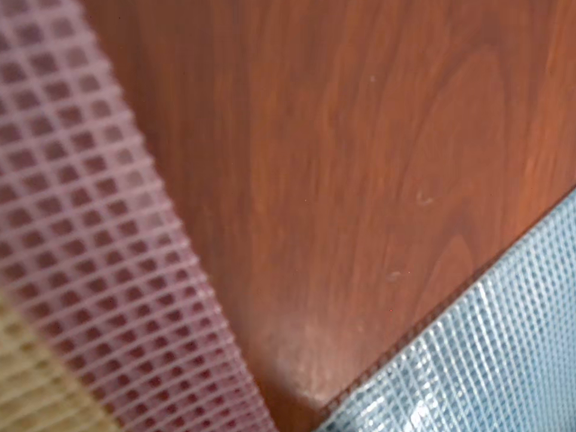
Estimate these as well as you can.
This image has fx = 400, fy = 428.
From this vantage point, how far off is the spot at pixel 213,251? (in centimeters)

6.7 cm.

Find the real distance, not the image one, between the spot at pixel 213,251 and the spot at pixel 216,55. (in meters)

0.027 m.

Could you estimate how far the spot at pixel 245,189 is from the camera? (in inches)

2.6 in.

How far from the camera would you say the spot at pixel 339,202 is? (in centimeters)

7.3 cm.

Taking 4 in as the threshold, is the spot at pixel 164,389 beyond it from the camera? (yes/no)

No.

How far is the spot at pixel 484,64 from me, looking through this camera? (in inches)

3.1 in.

